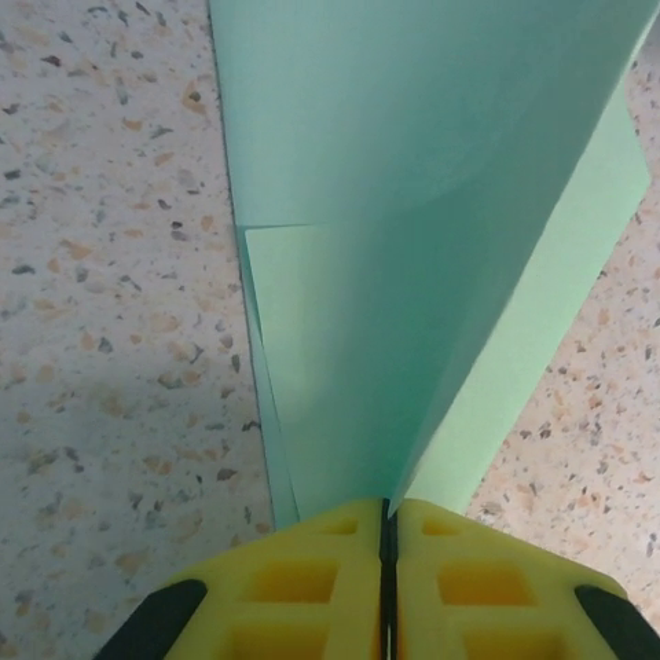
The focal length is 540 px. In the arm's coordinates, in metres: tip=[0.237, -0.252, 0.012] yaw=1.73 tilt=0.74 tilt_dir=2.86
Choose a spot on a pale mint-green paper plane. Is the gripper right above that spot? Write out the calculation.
Pale mint-green paper plane: pixel (439, 175)
Going straight down, the gripper lands at: (380, 521)
Gap right in the image ≈ 0.013 m
Gap up in the image ≈ 0.070 m
Image right, in the arm's axes = (cos(yaw), sin(yaw)) = (cos(1.73), sin(1.73)) = (-0.159, 0.987)
Image up, in the arm's axes = (-sin(yaw), cos(yaw)) = (-0.987, -0.159)
Move = gap right · image right + gap up · image up = 0.013 · (-0.159, 0.987) + 0.070 · (-0.987, -0.159) = (-0.071, 0.002) m
New position = tip + move = (0.237, -0.252) + (-0.071, 0.002) = (0.166, -0.250) m
Length of the move = √((-0.071)² + 0.002²) = 0.071 m
Lined up (within 0.02 m)? 0.071 ≥ 0.02, so no
